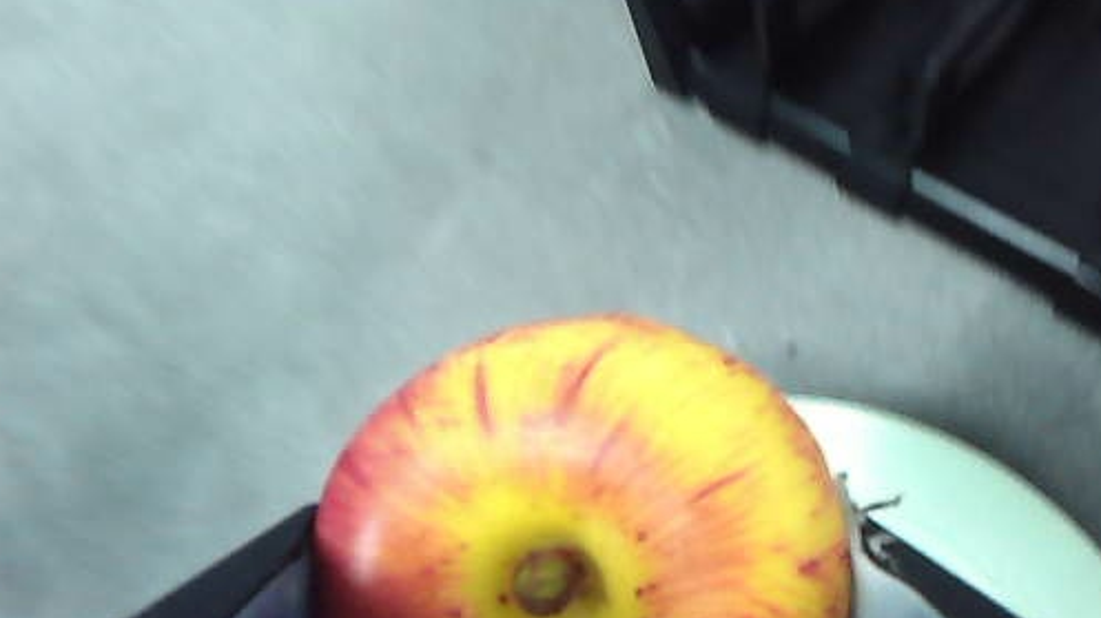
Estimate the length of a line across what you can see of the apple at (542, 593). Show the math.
True span ≈ 6.2 cm
Edges: (315, 611), (850, 569)
Span in pixels = √((850 - 315)² + (611 - 569)²) = 537 px
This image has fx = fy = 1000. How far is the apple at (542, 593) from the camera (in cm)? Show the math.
Depth = focal length · true span / span in pixels = 1000 · 6.2 / 537 = 11.5 cm
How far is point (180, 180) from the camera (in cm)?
42.6
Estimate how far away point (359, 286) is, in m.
0.381
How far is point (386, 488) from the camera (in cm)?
11.5
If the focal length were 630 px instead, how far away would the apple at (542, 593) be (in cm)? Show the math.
Depth = focal length · true span / span in pixels = 630 · 6.2 / 537 = 7.3 cm
